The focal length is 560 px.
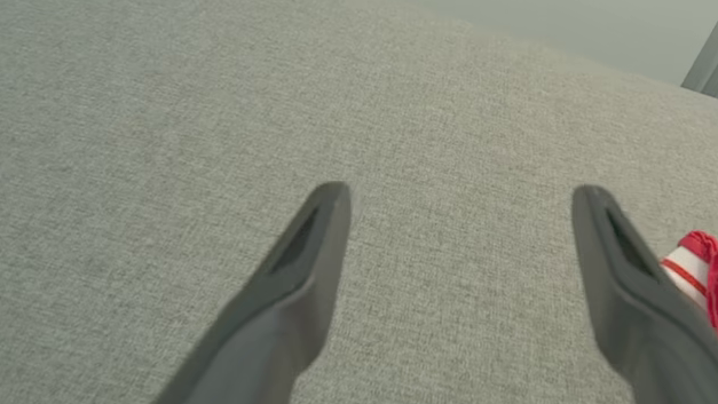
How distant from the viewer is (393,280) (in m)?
0.221

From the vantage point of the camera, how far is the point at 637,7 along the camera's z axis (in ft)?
2.186

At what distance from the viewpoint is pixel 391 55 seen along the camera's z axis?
357 mm

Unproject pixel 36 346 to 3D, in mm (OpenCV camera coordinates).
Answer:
(-99, 44, 188)

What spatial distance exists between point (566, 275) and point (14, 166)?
230 millimetres

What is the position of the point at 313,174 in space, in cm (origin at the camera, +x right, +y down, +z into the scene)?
(-2.0, -1.3, 25.7)

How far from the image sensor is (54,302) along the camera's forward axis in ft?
0.653

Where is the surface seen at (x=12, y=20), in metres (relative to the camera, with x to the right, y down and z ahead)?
(-0.192, -0.102, 0.330)

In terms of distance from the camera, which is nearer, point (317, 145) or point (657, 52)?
point (317, 145)

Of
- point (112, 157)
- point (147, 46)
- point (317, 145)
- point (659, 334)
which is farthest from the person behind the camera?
point (147, 46)

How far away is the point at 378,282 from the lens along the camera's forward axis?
0.718 ft

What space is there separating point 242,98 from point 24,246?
120mm

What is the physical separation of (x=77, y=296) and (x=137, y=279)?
1.9 cm

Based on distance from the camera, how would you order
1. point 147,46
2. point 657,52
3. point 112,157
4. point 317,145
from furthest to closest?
point 657,52 → point 147,46 → point 317,145 → point 112,157

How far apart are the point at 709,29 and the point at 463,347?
0.674 meters

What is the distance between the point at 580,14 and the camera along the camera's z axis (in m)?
0.691

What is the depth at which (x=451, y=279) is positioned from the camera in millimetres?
224

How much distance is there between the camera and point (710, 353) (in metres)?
0.065

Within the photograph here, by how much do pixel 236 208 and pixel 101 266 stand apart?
52 mm

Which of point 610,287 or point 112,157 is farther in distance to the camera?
point 112,157

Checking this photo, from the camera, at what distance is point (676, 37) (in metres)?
0.676

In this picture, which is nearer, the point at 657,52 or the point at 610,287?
the point at 610,287

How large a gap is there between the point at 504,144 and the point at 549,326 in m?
0.115
